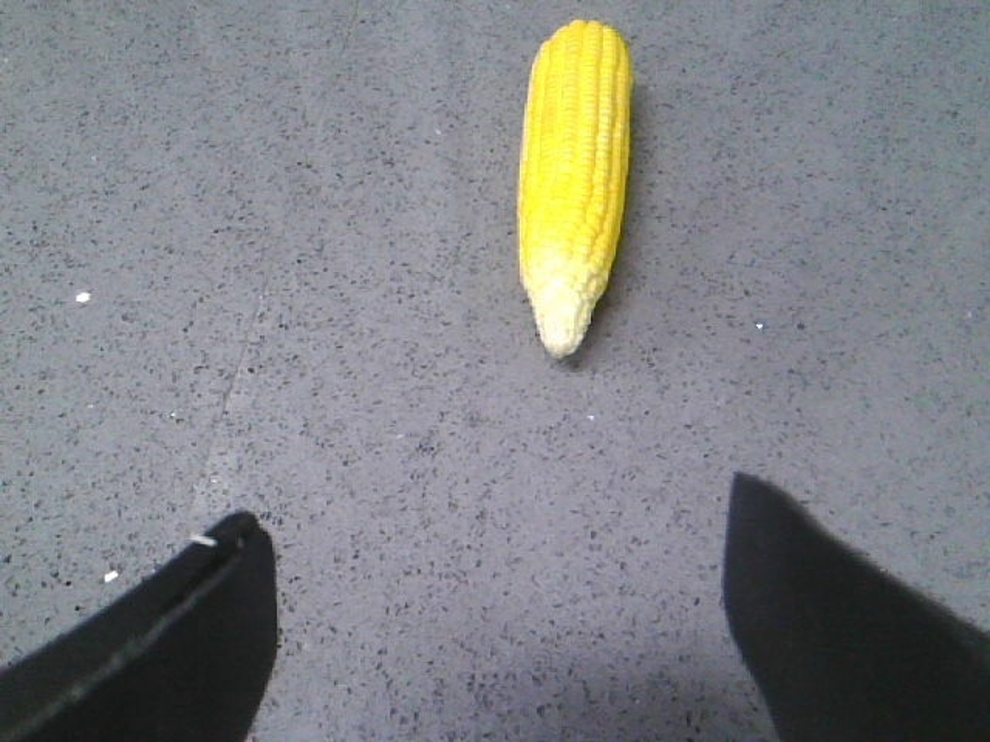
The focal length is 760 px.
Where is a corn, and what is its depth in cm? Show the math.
Pixel: (576, 132)
Edges: (520, 185), (623, 193)
Span in the image = √((623 − 520)² + (193 − 185)²) = 103 px
True span ≈ 4.5 cm
Distance = focal length × true span ÷ span in the image = 760 × 4.5 ÷ 103 = 33.2 cm
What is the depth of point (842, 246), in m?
0.352
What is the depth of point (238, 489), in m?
0.290
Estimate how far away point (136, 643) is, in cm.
7.8
